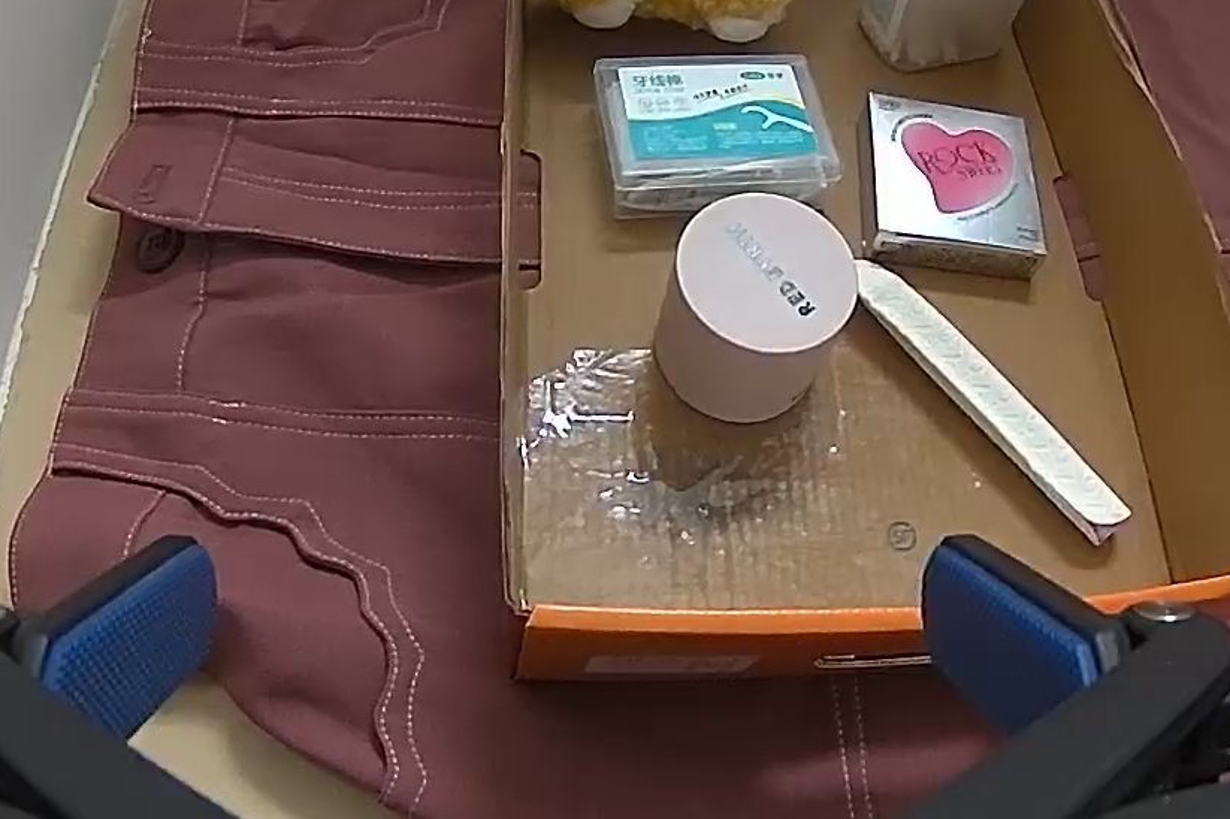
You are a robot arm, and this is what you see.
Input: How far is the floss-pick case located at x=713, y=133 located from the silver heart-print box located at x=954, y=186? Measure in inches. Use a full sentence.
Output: The estimated distance from the silver heart-print box located at x=954, y=186 to the floss-pick case located at x=713, y=133 is 3.6 in.
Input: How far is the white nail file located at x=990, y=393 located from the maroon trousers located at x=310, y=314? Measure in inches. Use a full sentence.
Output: The estimated distance from the maroon trousers located at x=310, y=314 to the white nail file located at x=990, y=393 is 8.7 in.
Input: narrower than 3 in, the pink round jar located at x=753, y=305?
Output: yes
